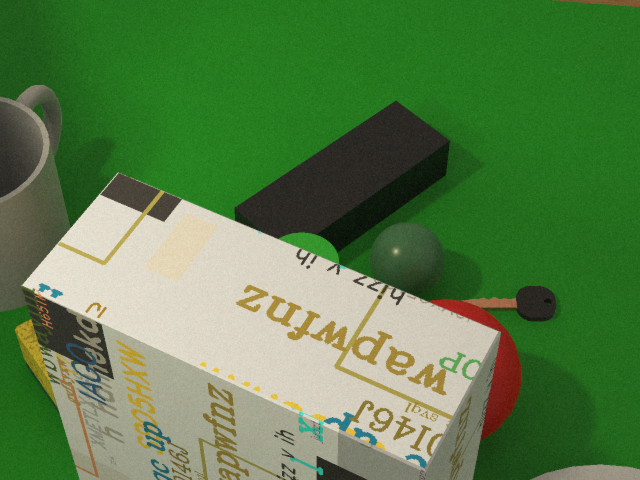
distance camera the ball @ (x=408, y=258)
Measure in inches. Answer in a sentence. The camera is separated from the ball @ (x=408, y=258) by 25.4 in.
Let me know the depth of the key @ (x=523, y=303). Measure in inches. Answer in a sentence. The depth of the key @ (x=523, y=303) is 26.3 in.
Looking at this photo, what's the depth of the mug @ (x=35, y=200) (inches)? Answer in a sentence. The mug @ (x=35, y=200) lies at roughly 24.7 in from the camera.
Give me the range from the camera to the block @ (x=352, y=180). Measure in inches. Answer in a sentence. Measured from the camera, the block @ (x=352, y=180) is 27.1 in away.
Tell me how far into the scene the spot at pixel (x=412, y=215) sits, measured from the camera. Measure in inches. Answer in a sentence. Relative to the camera, the spot at pixel (x=412, y=215) sits at a depth of 28.0 in.
